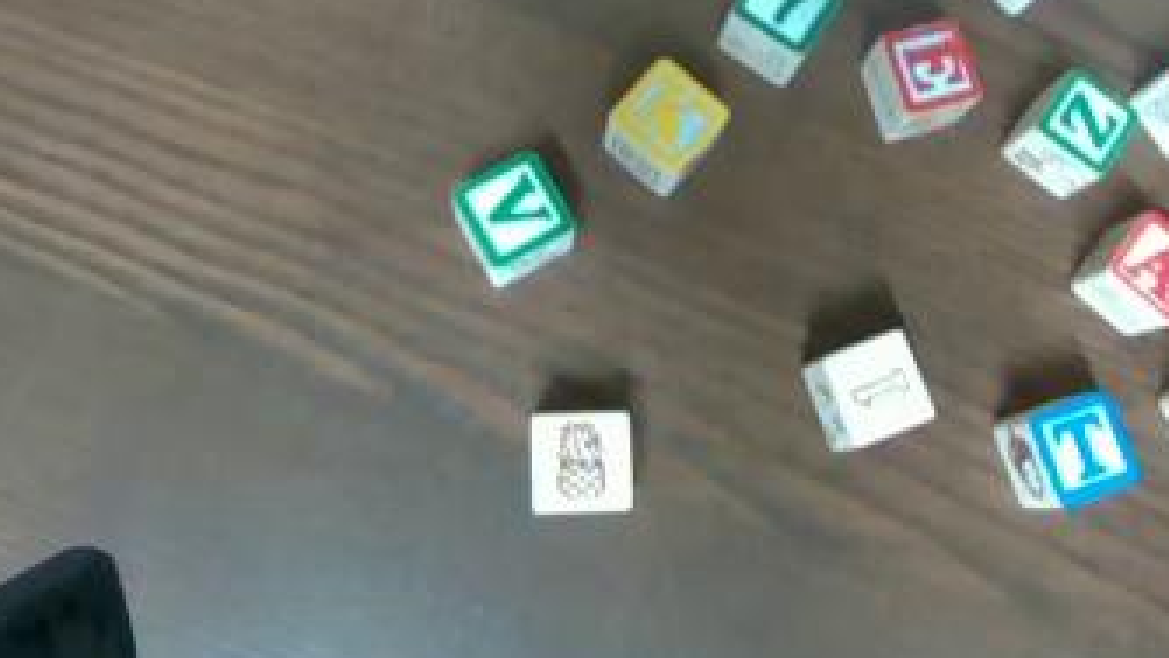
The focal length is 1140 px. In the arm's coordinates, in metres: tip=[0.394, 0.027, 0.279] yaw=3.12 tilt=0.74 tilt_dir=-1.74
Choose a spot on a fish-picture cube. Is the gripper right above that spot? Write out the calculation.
Fish-picture cube: pixel (785, 5)
Going straight down, the gripper lands at: (529, 557)
Offset right in the picture ≈ 0.079 m
Offset up in the picture ≈ 0.185 m
Picture right, in the arm's axes = (cos(yaw), sin(yaw)) = (cos(3.12), sin(3.12)) = (-1.000, 0.022)
Picture up, in the arm's axes = (-sin(yaw), cos(yaw)) = (-0.022, -1.000)
Move = offset right * picture right + offset up * picture up = 0.079 * (-1.000, 0.022) + 0.185 * (-0.022, -1.000) = (-0.083, -0.183) m
Goal = tip + move = (0.394, 0.027) + (-0.083, -0.183) = (0.311, -0.156) m
Length of the move = sqrt((-0.083)^2 + (-0.183)^2) = 0.201 m
Lined up (within 0.02 m)? 0.201 >= 0.02, so no
